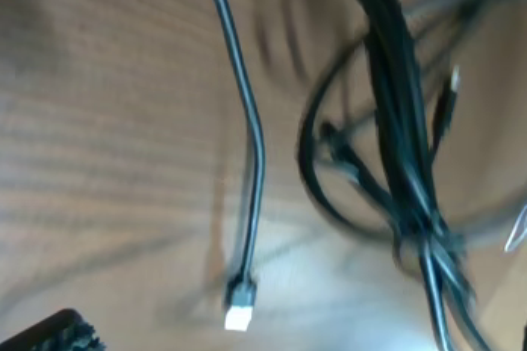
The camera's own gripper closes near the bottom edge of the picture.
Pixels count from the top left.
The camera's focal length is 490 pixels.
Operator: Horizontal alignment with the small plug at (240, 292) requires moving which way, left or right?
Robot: left
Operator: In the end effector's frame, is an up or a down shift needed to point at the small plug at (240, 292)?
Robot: down
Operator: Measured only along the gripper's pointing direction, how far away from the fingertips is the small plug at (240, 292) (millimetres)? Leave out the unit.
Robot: 133
